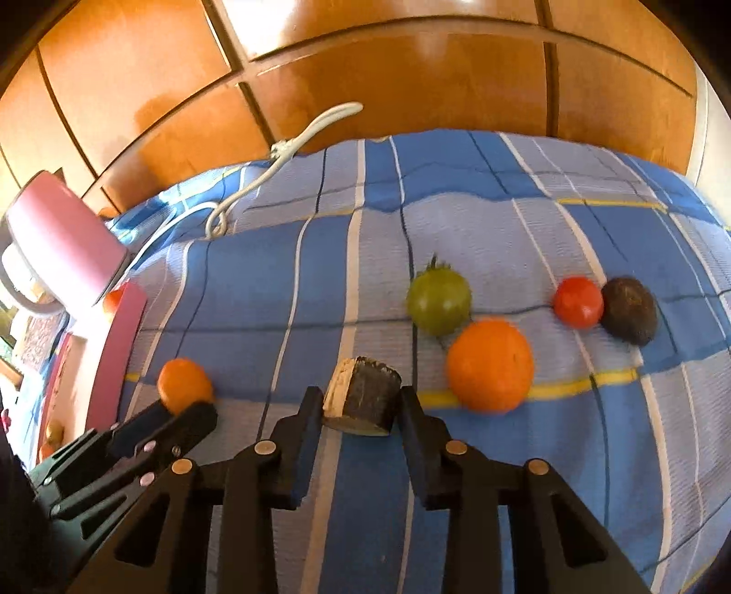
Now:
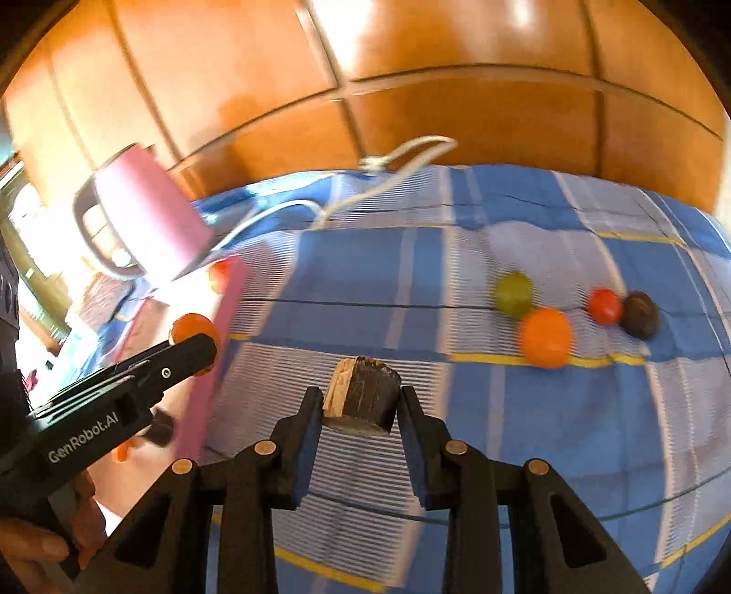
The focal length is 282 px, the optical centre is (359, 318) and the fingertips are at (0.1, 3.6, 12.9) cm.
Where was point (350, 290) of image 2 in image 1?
[238, 311]
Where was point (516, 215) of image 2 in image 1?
[451, 186]
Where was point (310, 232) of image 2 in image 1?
[201, 241]
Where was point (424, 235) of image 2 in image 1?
[329, 226]
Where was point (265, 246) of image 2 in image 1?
[162, 264]
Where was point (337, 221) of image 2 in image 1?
[236, 223]
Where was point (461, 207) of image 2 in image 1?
[378, 185]
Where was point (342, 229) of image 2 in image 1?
[237, 232]
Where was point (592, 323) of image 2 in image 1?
[562, 327]
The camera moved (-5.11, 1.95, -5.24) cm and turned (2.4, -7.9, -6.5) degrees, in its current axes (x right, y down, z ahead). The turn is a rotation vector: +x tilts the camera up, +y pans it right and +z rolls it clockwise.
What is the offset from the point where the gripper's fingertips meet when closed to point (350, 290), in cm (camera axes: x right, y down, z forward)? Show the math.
Same point in image 1: (238, 311)
Lens distortion: too large to triangulate
Estimated depth ~ 25.4 cm
Right of the camera = (x - centre x) * depth / focal length = (350 - 359) * 25.4 / 282 = -0.8 cm
Down from the camera = (y - centre y) * depth / focal length = (290 - 318) * 25.4 / 282 = -2.5 cm
Offset = (right, down, depth) - fingertips = (-0.8, -2.5, 25.4) - (0.1, 3.6, 12.9) = (-0.9, -6.1, 12.5) cm
Between the fingers? no
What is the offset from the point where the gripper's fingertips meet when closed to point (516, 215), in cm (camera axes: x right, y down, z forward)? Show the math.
Same point in image 1: (451, 186)
Lens distortion: too large to triangulate
Estimated depth ~ 24.9 cm
Right of the camera ~ 16.6 cm
Down from the camera ~ -10.9 cm
Offset = (right, down, depth) - fingertips = (16.6, -10.9, 24.9) - (0.1, 3.6, 12.9) = (16.5, -14.5, 12.0) cm
Between the fingers? no
